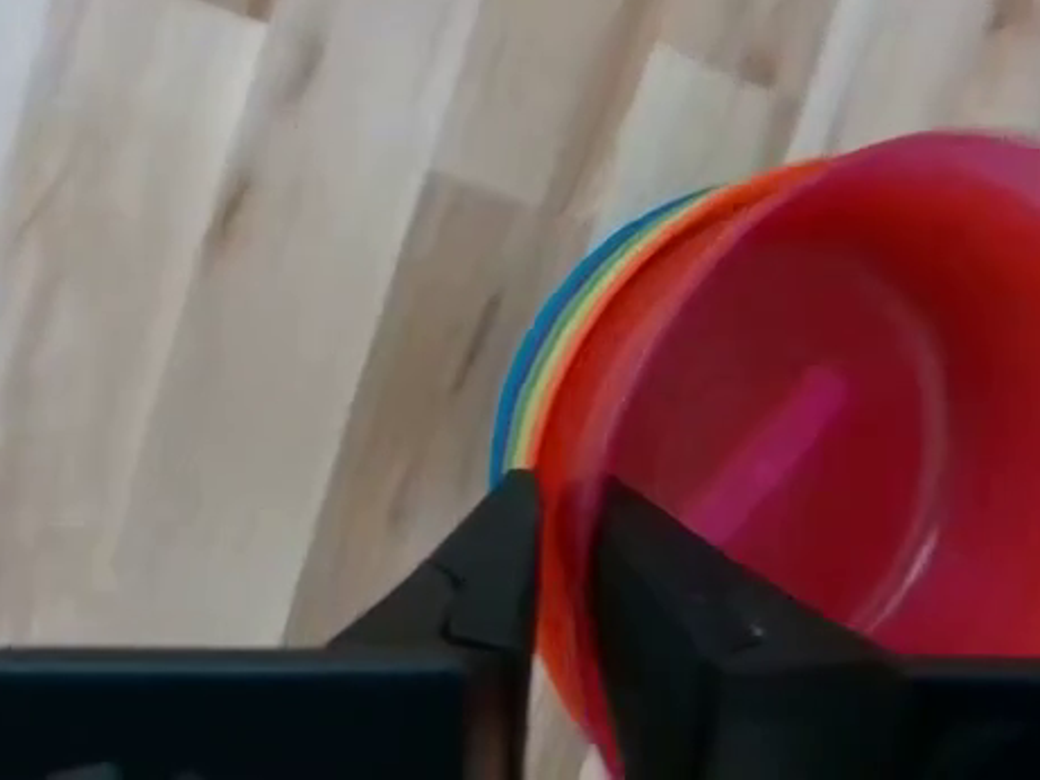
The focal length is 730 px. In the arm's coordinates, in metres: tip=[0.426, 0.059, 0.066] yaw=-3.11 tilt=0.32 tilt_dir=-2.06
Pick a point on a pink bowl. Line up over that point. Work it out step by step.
Pink bowl: at (885, 397)
Where the gripper would land: (495, 435)
Gap right in the picture ≈ 0.074 m
Gap up in the picture ≈ 0.013 m
Picture right, in the arm's axes = (cos(yaw), sin(yaw)) = (cos(-3.11), sin(-3.11)) = (-1.000, -0.032)
Picture up, in the arm's axes = (-sin(yaw), cos(yaw)) = (0.032, -1.000)
Move = gap right * picture right + gap up * picture up = 0.074 * (-1.000, -0.032) + 0.013 * (0.032, -1.000) = (-0.074, -0.015) m
Goal = tip + move = (0.426, 0.059) + (-0.074, -0.015) = (0.352, 0.044) m
Length of the move = sqrt((-0.074)^2 + (-0.015)^2) = 0.076 m
Lined up to begin with (within 0.02 m)? 0.076 >= 0.02, so no
